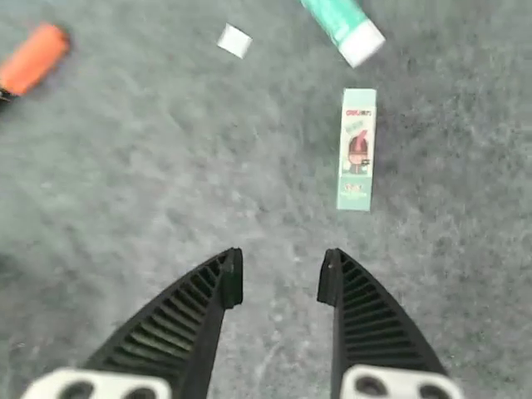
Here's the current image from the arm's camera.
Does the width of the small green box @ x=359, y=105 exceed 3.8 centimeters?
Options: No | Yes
No
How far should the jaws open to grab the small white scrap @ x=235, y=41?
1.5 centimeters
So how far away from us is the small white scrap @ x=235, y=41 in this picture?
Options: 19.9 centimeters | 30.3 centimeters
19.9 centimeters
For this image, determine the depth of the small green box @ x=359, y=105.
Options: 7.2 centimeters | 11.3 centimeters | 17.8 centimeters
17.8 centimeters
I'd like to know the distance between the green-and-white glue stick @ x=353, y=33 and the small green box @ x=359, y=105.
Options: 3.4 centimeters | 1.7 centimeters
3.4 centimeters
